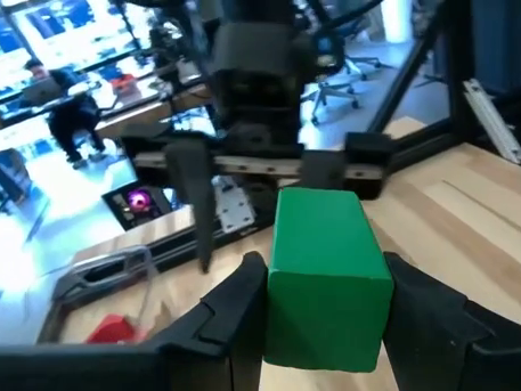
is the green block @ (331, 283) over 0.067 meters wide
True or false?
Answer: false
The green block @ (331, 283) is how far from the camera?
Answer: 3.4 inches
